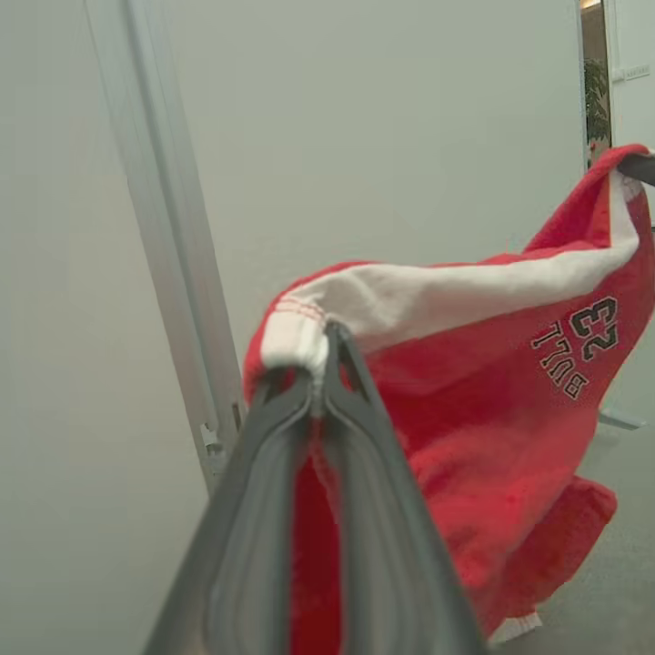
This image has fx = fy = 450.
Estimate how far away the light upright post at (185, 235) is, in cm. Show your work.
Actual size ≈ 6.7 cm
Edges: (143, 244), (210, 230)
Size in pixels = √((210 - 143)² + (244 - 230)²) = 68 px
Depth = focal length × actual size / size in pixels = 450 × 6.7 / 68 = 44.3 cm
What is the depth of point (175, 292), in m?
0.421
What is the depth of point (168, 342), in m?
0.419
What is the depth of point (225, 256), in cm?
45.5
